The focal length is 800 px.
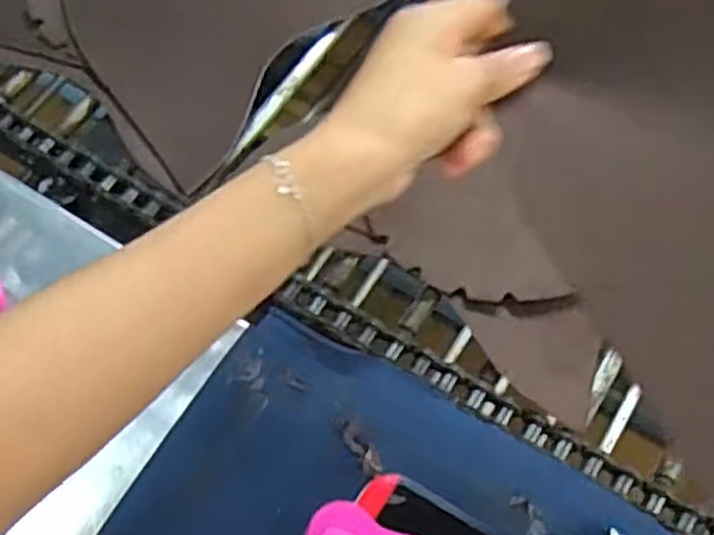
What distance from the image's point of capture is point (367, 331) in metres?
0.509

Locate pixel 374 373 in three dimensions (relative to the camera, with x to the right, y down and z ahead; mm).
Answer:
(8, 62, 466)

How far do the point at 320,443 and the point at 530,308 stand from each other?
167mm

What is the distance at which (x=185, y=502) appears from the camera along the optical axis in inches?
16.66

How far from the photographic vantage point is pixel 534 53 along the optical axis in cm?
40.1

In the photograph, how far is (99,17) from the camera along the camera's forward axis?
1.997 ft

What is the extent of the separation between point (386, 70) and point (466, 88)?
0.127ft

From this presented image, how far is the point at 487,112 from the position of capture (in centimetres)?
38.9

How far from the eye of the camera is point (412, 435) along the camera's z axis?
0.449 m

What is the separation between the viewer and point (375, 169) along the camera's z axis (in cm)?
35.0

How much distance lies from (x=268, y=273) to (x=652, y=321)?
0.306m

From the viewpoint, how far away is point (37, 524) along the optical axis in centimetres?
41.1

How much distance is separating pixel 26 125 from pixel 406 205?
277mm

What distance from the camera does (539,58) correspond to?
15.82 inches

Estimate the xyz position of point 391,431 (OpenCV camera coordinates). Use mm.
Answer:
(17, 93, 447)

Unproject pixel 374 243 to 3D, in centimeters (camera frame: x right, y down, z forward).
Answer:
(0.9, -1.4, 53.6)

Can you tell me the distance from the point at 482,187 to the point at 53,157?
295 millimetres
